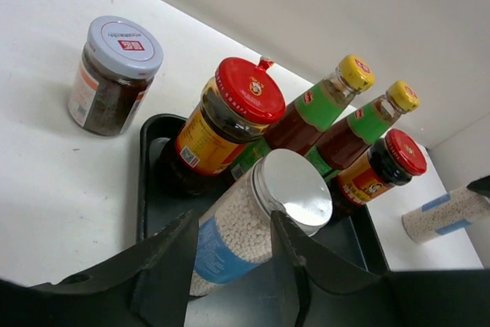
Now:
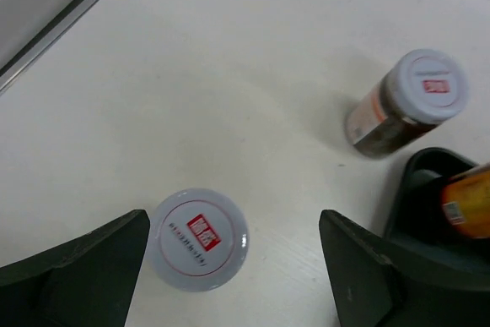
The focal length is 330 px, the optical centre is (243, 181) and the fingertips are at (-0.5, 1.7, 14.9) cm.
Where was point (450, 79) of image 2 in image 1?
[143, 40]
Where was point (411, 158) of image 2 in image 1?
[143, 126]
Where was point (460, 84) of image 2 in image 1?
[152, 42]
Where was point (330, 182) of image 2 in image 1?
[72, 167]
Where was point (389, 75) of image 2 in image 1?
[86, 42]
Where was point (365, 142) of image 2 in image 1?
[92, 118]
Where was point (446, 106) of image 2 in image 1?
[147, 60]
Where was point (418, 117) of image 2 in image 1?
[127, 74]
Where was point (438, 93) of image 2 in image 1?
[137, 50]
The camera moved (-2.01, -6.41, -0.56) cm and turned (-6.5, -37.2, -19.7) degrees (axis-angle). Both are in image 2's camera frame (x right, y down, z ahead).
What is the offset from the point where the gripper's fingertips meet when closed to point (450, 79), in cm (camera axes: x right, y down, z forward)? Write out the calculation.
Same point in image 1: (143, 40)
Lens distortion: small
Corrected for the turn = (143, 40) rotated by (6.5, 37.2, 19.7) degrees = (433, -8)
Disparity in y = -8 - 79 = -87 px
Pixels from centre = -8 - 181 = -189 px
Depth = (focal length × move down - pixels from centre × move ahead) / disparity = (330 × (-6.41) - (-189) × (-0.56)) / (-87) = (-2115.3 - 105.84) / (-87) = -2221.14 / (-87) = 25.5 cm
Right of the camera ≈ 16.2 cm
Down from the camera ≈ -8.0 cm
Offset = (right, down, depth) - fingertips = (16.2, -8.0, 25.5) - (-0.5, 1.7, 14.9) = (16.7, -9.7, 10.6) cm
Would the fingertips close on that exact spot? no
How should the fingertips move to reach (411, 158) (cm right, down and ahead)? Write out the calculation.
Same point in image 1: (143, 126)
Lens distortion: small
Corrected for the turn = (143, 126) rotated by (6.5, 37.2, 19.7) degrees = (396, 89)
Disparity in y = 89 - 158 = -69 px
Pixels from centre = 89 - 181 = -92 px
Depth = (focal length × move down - pixels from centre × move ahead) / disparity = (330 × (-6.41) - (-92) × (-0.56)) / (-69) = (-2115.3 - 51.52) / (-69) = -2166.82 / (-69) = 31.4 cm
Right of the camera ≈ 16.2 cm
Down from the camera ≈ -2.2 cm
Offset = (right, down, depth) - fingertips = (16.2, -2.2, 31.4) - (-0.5, 1.7, 14.9) = (16.7, -3.9, 16.5) cm
Would the fingertips close on that exact spot? no
